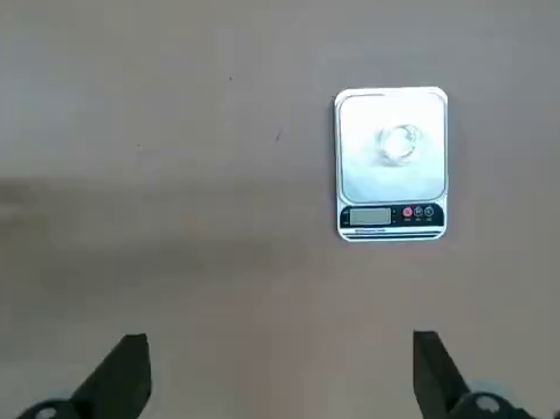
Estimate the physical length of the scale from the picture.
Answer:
20.1 cm or so.
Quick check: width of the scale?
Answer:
I'd say 14.3 cm.
